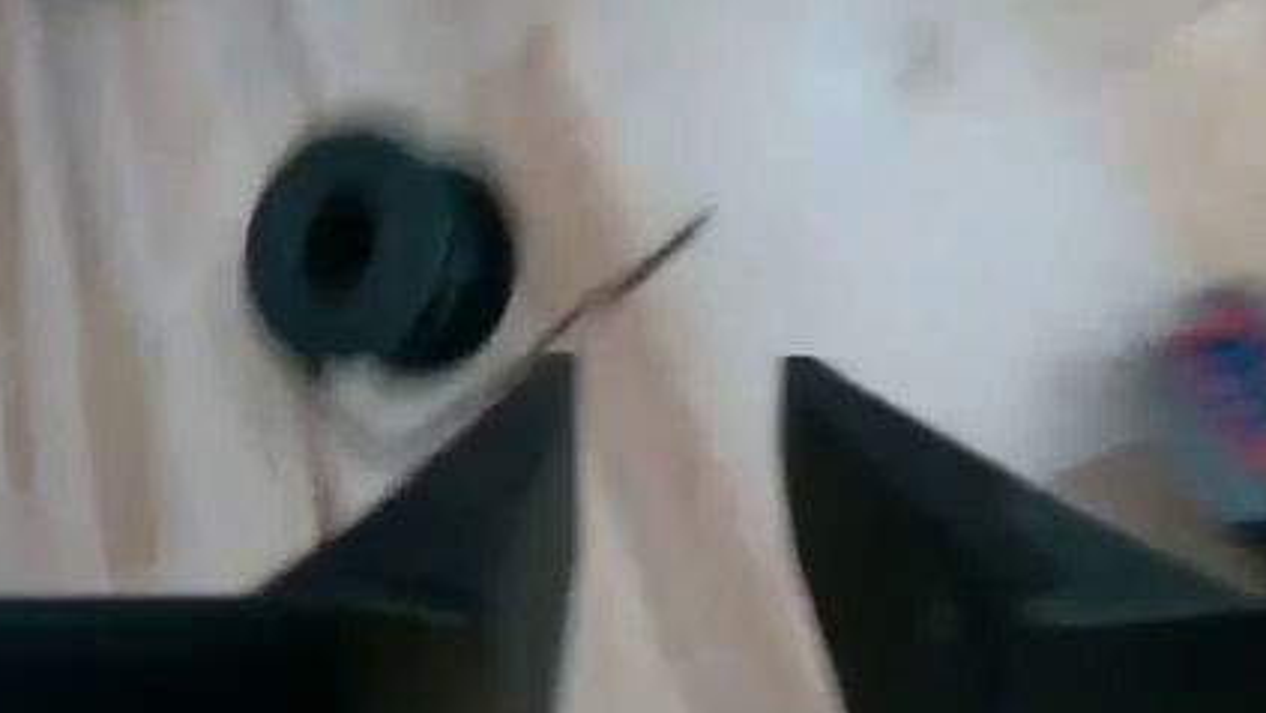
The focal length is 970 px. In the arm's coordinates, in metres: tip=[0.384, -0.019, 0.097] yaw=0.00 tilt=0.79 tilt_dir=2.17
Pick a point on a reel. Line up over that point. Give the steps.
Reel: pixel (378, 250)
Spot straight below the gripper: (902, 438)
Error right in the picture: about -0.116 m
Error up in the picture: about 0.047 m
Picture right, in the arm's axes = (cos(yaw), sin(yaw)) = (cos(0.00), sin(0.00)) = (1.000, 0.000)
Picture up, in the arm's axes = (-sin(yaw), cos(yaw)) = (0.000, 1.000)
Move = error right * picture right + error up * picture up = -0.116 * (1.000, 0.000) + 0.047 * (0.000, 1.000) = (-0.116, 0.047) m
Target = tip + move = (0.384, -0.019) + (-0.116, 0.047) = (0.268, 0.028) m
Distance to move = sqrt((-0.116)^2 + 0.047^2) = 0.125 m
Lined up before the move (within 0.02 m)? 0.125 >= 0.02, so no
